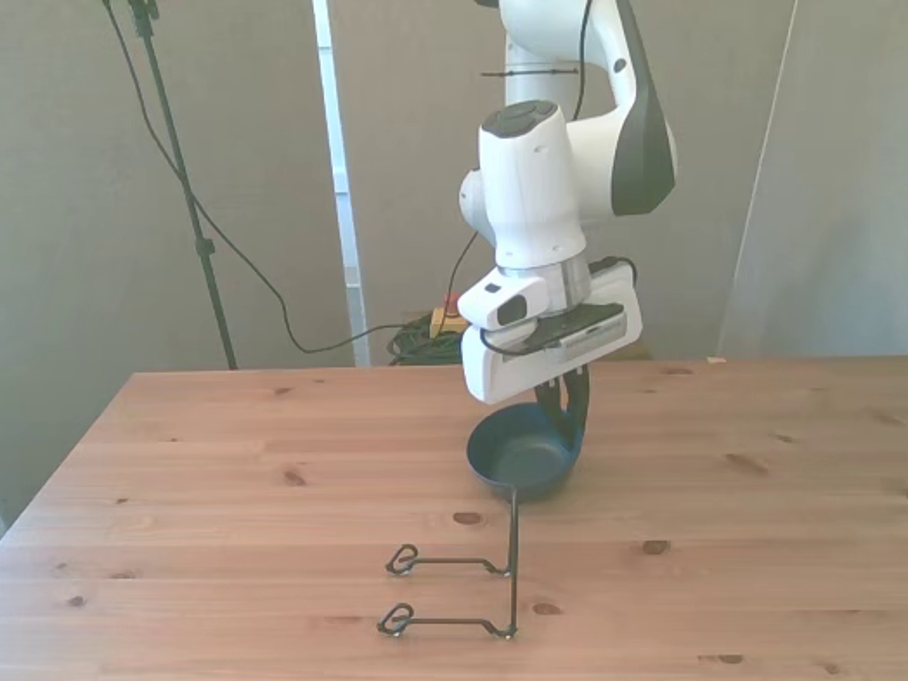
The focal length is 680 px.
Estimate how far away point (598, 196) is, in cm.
65.2
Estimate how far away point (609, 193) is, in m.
0.647
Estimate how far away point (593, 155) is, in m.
0.636
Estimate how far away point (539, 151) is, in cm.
57.3
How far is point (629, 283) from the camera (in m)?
0.688
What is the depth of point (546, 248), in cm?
61.0
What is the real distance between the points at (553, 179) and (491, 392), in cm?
20.2
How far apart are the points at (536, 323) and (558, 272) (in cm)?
5.8
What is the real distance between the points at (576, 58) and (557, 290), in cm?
31.0
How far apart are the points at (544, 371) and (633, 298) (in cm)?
12.0
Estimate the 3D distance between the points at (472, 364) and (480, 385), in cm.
2.2
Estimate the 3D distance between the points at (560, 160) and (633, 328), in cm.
20.6
